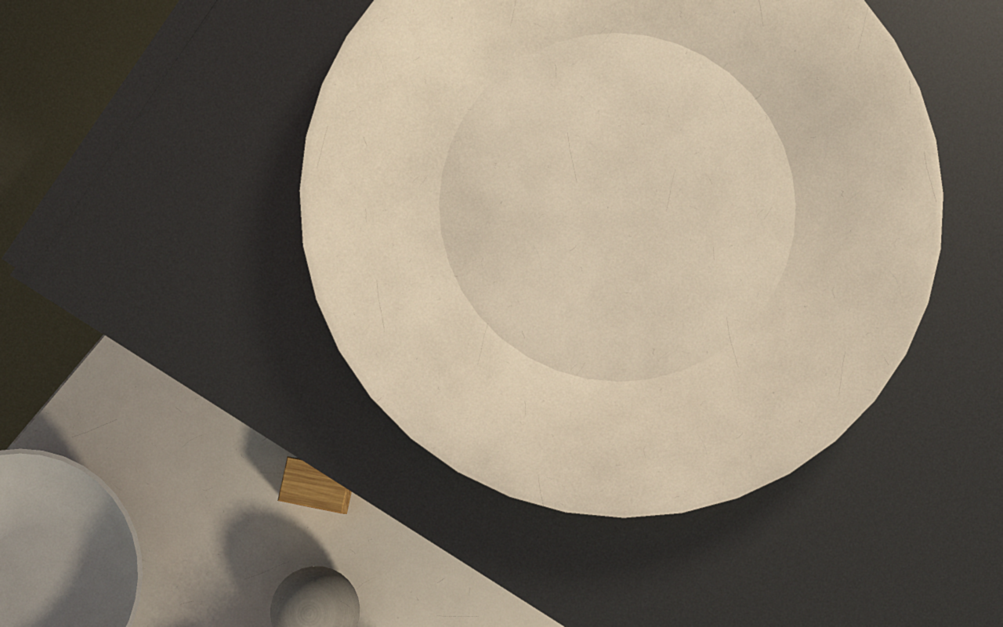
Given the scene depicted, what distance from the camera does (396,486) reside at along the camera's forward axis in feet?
1.705

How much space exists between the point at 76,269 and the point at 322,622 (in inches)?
15.48

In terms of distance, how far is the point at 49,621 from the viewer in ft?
2.990

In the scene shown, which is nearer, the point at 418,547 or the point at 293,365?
the point at 293,365

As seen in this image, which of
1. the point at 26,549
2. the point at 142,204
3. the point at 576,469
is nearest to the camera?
the point at 576,469

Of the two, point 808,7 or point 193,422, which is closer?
point 808,7

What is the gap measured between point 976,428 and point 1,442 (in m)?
1.142

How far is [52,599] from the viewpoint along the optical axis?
0.914 meters

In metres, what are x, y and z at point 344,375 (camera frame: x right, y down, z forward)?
(-0.059, 0.023, 0.526)

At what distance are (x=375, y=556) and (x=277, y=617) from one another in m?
0.082

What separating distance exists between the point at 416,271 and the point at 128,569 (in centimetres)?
46.6

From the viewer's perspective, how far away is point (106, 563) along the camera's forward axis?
2.997 feet

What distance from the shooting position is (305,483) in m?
0.897

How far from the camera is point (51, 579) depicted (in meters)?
0.916

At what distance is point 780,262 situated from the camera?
52.8cm

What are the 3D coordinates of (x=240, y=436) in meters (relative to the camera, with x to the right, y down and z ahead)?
(-0.175, 0.083, 0.934)

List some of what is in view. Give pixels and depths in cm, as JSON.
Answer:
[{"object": "plate", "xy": [621, 236], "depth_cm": 53.0}]

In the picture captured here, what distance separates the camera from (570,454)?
19.95 inches
